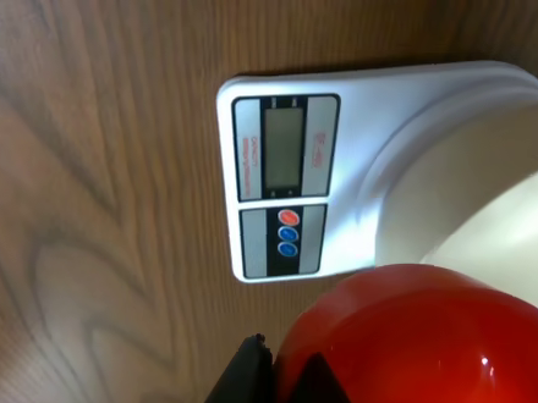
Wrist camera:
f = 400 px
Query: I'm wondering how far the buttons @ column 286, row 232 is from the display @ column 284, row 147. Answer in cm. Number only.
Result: 6.7
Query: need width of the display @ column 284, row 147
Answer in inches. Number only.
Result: 0.8
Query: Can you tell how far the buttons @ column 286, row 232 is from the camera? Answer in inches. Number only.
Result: 10.4
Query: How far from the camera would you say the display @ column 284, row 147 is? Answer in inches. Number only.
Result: 8.6
